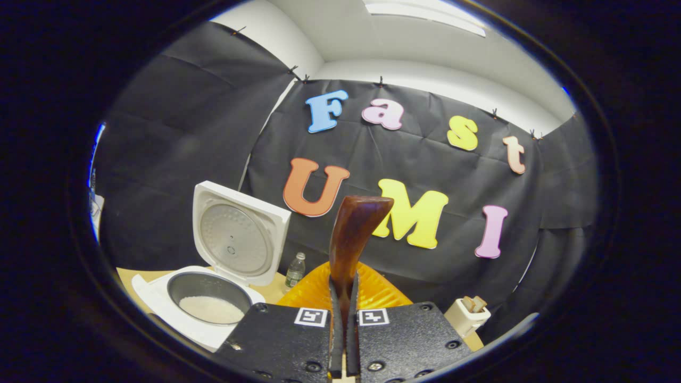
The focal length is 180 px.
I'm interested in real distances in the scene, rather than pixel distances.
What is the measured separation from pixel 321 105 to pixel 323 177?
50.2 centimetres

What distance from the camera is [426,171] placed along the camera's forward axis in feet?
2.371

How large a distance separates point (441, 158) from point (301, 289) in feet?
2.795

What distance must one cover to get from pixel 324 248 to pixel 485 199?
0.832 metres

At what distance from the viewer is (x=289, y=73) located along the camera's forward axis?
0.824 m

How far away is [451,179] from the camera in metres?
0.690

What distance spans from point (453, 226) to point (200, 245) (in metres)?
0.897

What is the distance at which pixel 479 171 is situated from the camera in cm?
65.0

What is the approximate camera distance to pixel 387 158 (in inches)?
30.47

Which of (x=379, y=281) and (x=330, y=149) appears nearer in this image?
(x=379, y=281)

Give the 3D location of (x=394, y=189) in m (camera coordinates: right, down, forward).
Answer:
(0.237, -0.026, 0.737)

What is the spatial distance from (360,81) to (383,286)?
46.29 inches

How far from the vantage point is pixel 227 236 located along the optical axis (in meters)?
0.265

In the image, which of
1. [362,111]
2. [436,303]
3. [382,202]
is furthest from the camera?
[362,111]

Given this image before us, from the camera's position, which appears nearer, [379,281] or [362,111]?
[379,281]

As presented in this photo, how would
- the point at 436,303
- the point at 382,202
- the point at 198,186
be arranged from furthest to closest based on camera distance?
1. the point at 436,303
2. the point at 198,186
3. the point at 382,202

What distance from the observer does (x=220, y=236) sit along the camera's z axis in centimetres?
26.4

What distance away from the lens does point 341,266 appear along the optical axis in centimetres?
8.9

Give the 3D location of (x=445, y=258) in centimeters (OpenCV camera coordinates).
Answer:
(46.3, 32.5, 60.8)

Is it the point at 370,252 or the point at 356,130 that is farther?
the point at 356,130

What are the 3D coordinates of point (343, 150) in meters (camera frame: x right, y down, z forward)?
(0.009, -0.249, 0.817)

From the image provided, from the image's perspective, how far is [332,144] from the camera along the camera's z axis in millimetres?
831

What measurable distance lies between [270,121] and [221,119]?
1.057ft
